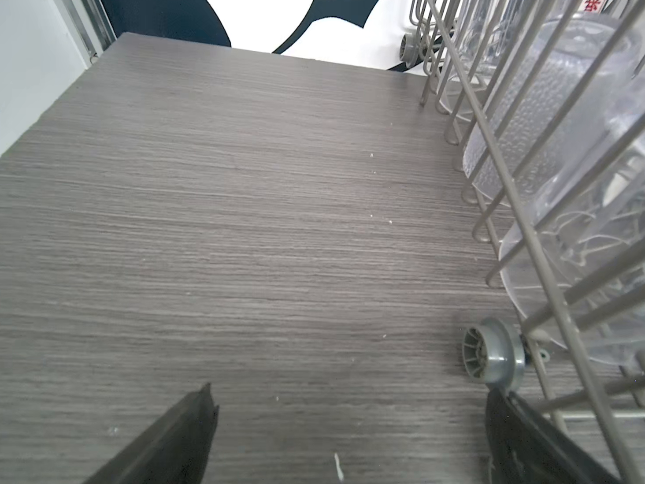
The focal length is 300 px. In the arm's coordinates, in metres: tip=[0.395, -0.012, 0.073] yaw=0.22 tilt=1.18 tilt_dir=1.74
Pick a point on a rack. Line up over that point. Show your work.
Rack: at (438, 12)
Spot straight below the gripper: (329, 440)
Gap right in the picture ≈ 0.095 m
Gap up in the picture ≈ 0.350 m
Picture right, in the arm's axes = (cos(yaw), sin(yaw)) = (cos(0.22), sin(0.22)) = (0.976, 0.218)
Picture up, in the arm's axes = (-sin(yaw), cos(yaw)) = (-0.218, 0.976)
Move = gap right × picture right + gap up × picture up = 0.095 × (0.976, 0.218) + 0.350 × (-0.218, 0.976) = (0.016, 0.362) m
Goal = tip + move = (0.395, -0.012) + (0.016, 0.362) = (0.411, 0.350) m
Distance to move = √(0.016² + 0.362²) = 0.362 m
Lined up before moving (within 0.02 m)? 0.362 ≥ 0.02, so no
